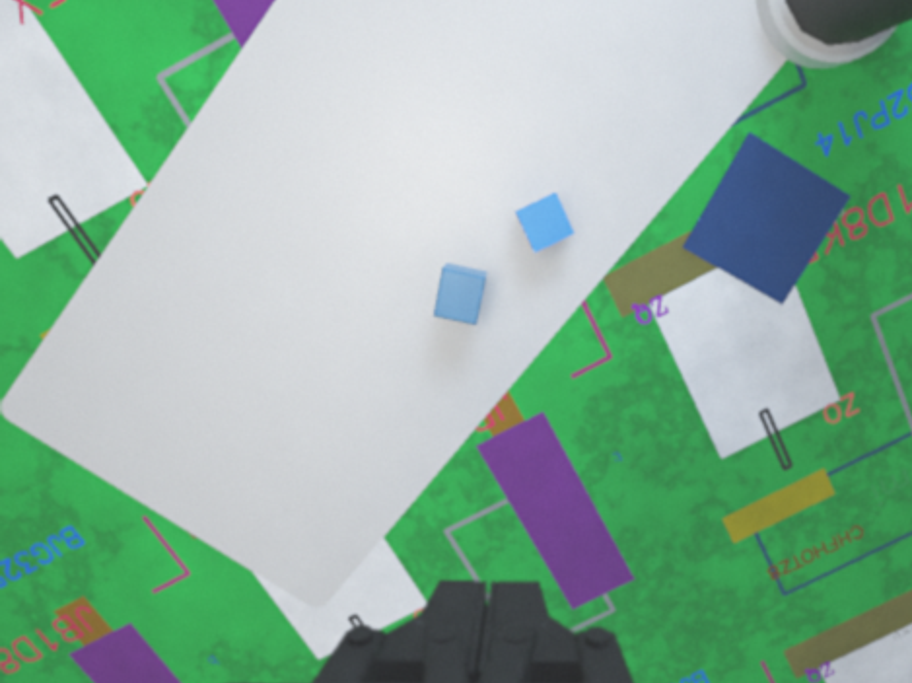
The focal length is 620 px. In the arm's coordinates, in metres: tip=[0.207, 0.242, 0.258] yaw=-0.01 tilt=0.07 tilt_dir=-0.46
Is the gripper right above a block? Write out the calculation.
Block: pixel (459, 292)
Going straight down, the gripper lands at: (495, 337)
Offset right in the image ≈ -0.021 m
Offset up in the image ≈ 0.035 m
Image right, in the arm's axes = (cos(yaw), sin(yaw)) = (cos(-0.01), sin(-0.01)) = (1.000, -0.010)
Image up, in the arm's axes = (-sin(yaw), cos(yaw)) = (0.010, 1.000)
Move = offset right * image right + offset up * image up = -0.021 * (1.000, -0.010) + 0.035 * (0.010, 1.000) = (-0.021, 0.035) m
Goal = tip + move = (0.207, 0.242) + (-0.021, 0.035) = (0.186, 0.277) m
Length of the move = sqrt((-0.021)^2 + 0.035^2) = 0.041 m
Lined up (within 0.02 m)? 0.041 >= 0.02, so no
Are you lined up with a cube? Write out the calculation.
Cube: pixel (545, 222)
Going straight down, the gripper lands at: (495, 337)
Offset right in the image ≈ 0.030 m
Offset up in the image ≈ 0.076 m
Image right, in the arm's axes = (cos(yaw), sin(yaw)) = (cos(-0.01), sin(-0.01)) = (1.000, -0.010)
Image up, in the arm's axes = (-sin(yaw), cos(yaw)) = (0.010, 1.000)
Move = offset right * image right + offset up * image up = 0.030 * (1.000, -0.010) + 0.076 * (0.010, 1.000) = (0.031, 0.076) m
Goal = tip + move = (0.207, 0.242) + (0.031, 0.076) = (0.238, 0.318) m
Length of the move = sqrt(0.031^2 + 0.076^2) = 0.082 m
Lined up (within 0.02 m)? 0.082 >= 0.02, so no
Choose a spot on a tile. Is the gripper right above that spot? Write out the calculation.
Tile: pixel (765, 218)
Going straight down, the gripper lands at: (495, 337)
Offset right in the image ≈ 0.178 m
Offset up in the image ≈ 0.081 m
Image right, in the arm's axes = (cos(yaw), sin(yaw)) = (cos(-0.01), sin(-0.01)) = (1.000, -0.010)
Image up, in the arm's axes = (-sin(yaw), cos(yaw)) = (0.010, 1.000)
Move = offset right * image right + offset up * image up = 0.178 * (1.000, -0.010) + 0.081 * (0.010, 1.000) = (0.179, 0.079) m
Goal = tip + move = (0.207, 0.242) + (0.179, 0.079) = (0.386, 0.321) m
Length of the move = sqrt(0.179^2 + 0.079^2) = 0.196 m
Lined up (within 0.02 m)? 0.196 >= 0.02, so no
